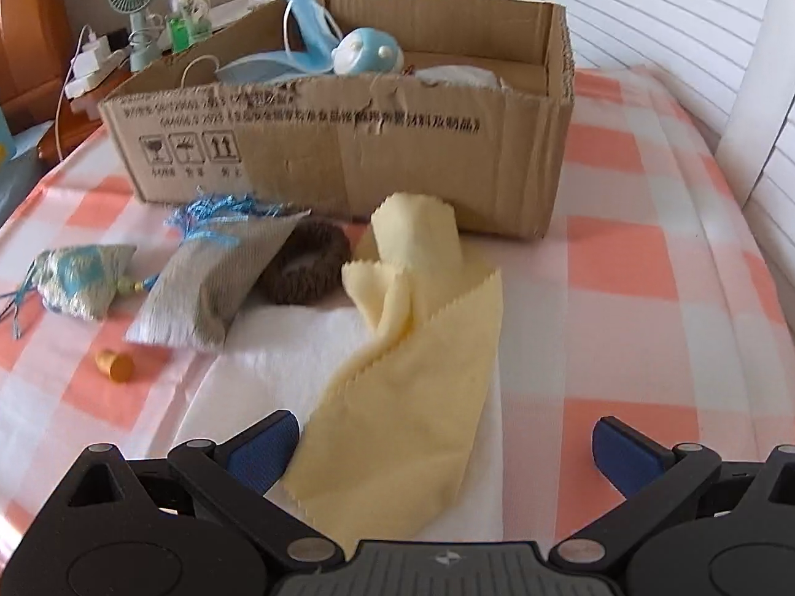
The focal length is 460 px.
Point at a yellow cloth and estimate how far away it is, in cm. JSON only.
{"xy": [414, 358], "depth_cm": 15.2}
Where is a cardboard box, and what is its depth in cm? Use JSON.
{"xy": [401, 161], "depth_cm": 19.0}
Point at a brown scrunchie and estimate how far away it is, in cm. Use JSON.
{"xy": [306, 267], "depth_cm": 18.8}
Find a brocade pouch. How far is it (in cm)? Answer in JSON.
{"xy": [83, 280], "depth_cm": 17.3}
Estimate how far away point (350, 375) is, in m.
0.141
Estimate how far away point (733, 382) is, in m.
0.168
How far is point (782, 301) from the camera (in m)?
0.282
